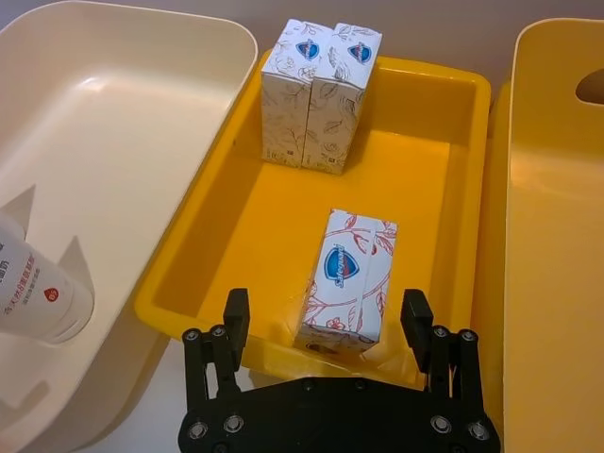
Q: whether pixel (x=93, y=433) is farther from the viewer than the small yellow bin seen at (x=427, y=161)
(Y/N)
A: N.
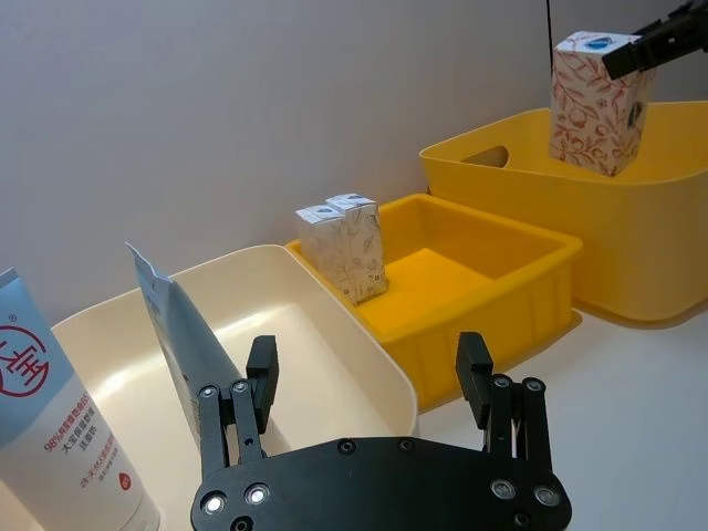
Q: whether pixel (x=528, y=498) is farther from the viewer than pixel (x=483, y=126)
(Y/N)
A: N.
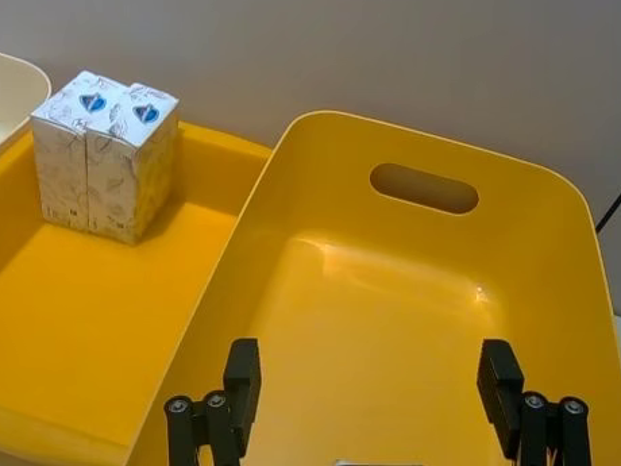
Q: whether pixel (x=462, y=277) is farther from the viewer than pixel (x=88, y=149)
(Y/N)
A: Y.
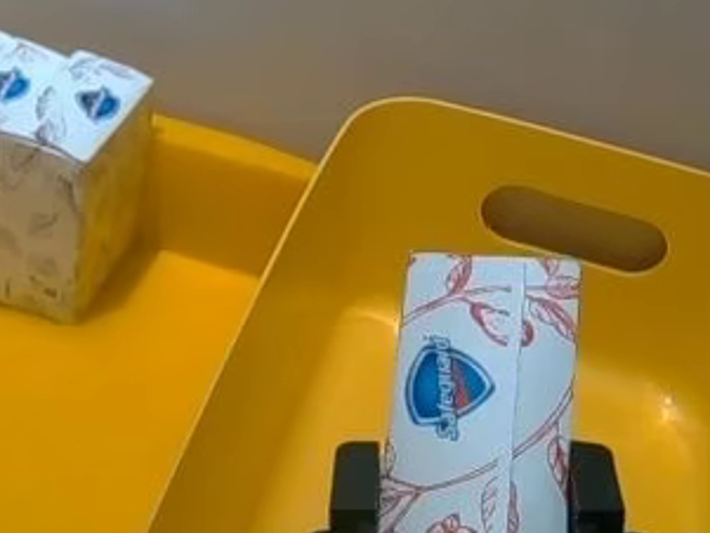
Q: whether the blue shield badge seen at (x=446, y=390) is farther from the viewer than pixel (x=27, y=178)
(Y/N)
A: N.
